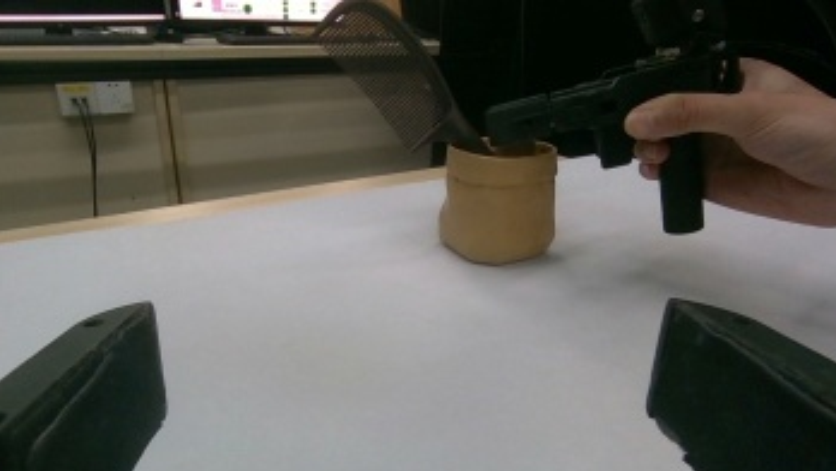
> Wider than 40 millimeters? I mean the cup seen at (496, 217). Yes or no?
yes
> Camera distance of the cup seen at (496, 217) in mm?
357
